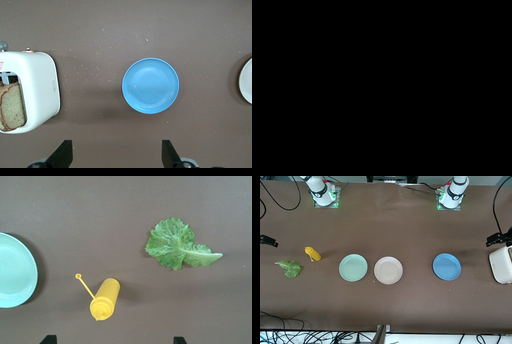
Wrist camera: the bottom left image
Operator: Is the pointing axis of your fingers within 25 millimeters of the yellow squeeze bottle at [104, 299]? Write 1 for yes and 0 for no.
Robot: 0
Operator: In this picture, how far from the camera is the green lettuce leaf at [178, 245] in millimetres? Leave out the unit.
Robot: 474
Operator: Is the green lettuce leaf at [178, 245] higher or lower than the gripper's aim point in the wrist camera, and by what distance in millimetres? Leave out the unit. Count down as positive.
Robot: -78
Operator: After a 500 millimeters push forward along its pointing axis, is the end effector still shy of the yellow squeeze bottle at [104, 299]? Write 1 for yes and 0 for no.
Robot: 0
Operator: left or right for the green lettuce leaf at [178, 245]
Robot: right
